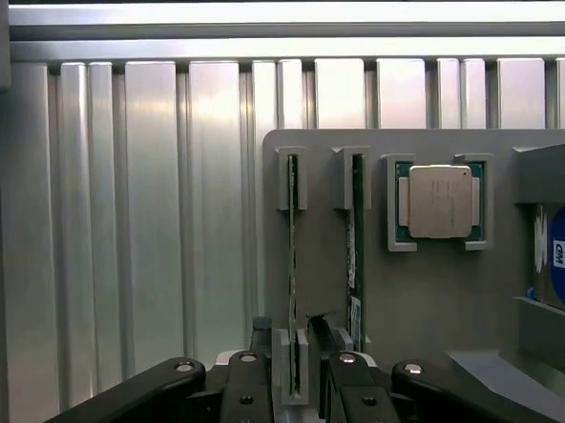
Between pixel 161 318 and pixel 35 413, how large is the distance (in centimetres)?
10.0

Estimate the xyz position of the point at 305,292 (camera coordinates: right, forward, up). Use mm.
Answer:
(14, 233, -50)

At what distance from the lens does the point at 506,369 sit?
221 millimetres

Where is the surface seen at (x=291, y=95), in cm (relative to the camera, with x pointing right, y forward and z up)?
(0.6, 23.8, 7.3)

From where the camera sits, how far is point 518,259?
24.1cm

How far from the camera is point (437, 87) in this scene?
9.67 inches

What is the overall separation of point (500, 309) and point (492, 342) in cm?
2.2

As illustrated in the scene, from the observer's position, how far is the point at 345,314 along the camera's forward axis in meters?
0.234

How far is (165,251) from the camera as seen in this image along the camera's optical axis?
0.771ft

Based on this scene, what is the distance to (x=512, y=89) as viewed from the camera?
246 mm

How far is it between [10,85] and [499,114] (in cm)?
31.1

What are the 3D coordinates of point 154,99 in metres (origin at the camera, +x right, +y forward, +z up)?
(-0.081, 0.233, 0.070)

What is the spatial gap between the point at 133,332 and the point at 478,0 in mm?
1301

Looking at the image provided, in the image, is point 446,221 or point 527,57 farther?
point 527,57

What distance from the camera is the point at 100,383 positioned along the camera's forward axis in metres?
0.234

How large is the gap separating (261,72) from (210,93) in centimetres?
3.5

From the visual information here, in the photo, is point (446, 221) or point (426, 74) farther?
point (426, 74)

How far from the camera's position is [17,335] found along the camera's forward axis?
23.0cm

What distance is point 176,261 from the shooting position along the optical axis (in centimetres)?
23.5

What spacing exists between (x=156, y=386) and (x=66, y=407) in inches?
7.77
